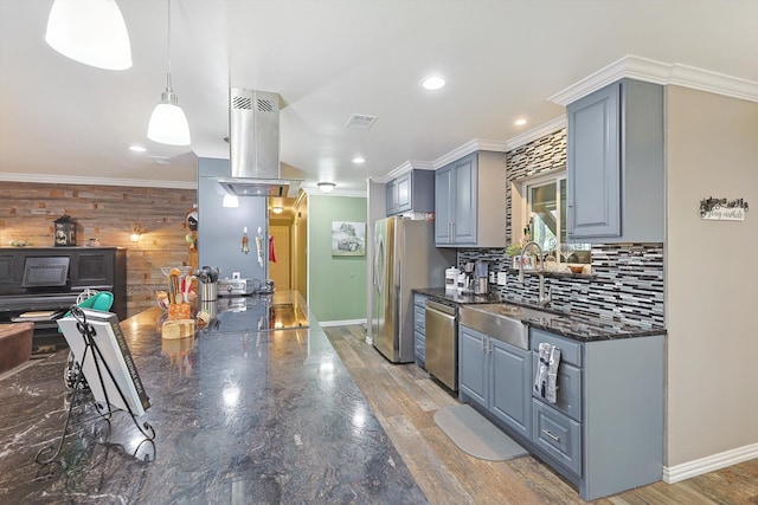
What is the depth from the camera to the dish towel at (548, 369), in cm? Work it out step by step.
Edges: (550, 343), (543, 399)
Real size parallel to the image plane ≈ 32.8 cm
Size in pixels = √((550 − 543)² + (399 − 343)²) = 56 px
Focal length ≈ 360 px
Depth = focal length × real size ÷ size in pixels = 360 × 32.8 ÷ 56 = 210.9 cm
